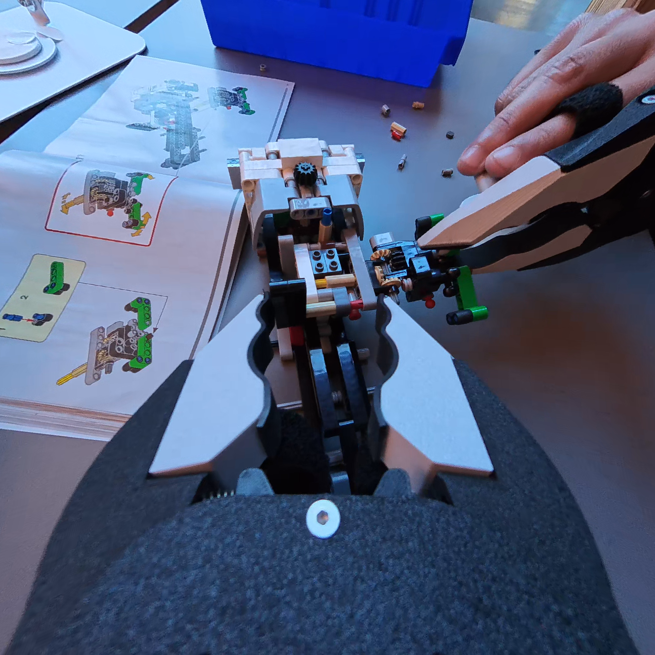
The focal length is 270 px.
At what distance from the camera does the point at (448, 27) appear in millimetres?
281mm.
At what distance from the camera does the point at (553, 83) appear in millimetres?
134mm.
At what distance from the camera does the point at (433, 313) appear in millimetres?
203mm.
